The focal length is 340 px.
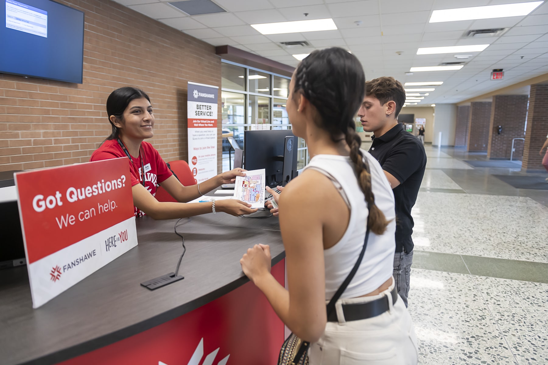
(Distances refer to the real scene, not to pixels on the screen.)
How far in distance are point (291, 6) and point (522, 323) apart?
4.32 m

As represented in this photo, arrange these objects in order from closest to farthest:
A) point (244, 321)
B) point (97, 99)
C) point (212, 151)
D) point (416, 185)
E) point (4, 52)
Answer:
1. point (244, 321)
2. point (416, 185)
3. point (4, 52)
4. point (97, 99)
5. point (212, 151)

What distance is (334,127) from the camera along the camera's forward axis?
2.82 feet

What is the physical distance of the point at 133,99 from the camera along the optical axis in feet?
6.70

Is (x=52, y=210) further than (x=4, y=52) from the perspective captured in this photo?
No

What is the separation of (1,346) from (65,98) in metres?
3.84

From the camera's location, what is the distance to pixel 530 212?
5.46m

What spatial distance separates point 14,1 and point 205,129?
351cm

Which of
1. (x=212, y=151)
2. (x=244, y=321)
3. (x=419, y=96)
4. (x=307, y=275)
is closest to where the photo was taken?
(x=307, y=275)

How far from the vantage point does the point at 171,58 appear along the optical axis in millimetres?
5695

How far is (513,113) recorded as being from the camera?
13789 mm

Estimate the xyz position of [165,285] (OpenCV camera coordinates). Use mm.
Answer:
(-348, 330, 1072)

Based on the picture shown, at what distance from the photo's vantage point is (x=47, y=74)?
141 inches

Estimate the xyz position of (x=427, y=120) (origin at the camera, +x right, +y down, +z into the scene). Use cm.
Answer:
(1245, -503, 2725)

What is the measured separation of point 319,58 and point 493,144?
53.5 ft

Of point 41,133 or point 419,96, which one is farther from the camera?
point 419,96

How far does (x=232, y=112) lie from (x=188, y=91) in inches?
84.5

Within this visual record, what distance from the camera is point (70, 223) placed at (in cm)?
108

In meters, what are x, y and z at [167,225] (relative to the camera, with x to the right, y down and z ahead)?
(-0.56, 0.23, 1.77)

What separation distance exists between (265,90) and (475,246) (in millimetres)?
6885

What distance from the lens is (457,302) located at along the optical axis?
278cm

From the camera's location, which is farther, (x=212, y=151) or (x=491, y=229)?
(x=212, y=151)

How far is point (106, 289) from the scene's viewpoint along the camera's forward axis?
3.49 ft
